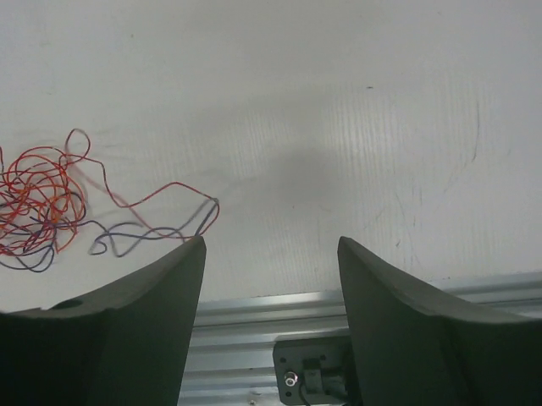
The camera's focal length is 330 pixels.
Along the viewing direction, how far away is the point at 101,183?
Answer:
~333mm
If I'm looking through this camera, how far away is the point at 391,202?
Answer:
~319mm
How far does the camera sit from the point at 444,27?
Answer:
~292mm
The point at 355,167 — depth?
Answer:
~316mm
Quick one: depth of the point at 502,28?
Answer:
~290mm
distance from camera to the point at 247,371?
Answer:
~355mm
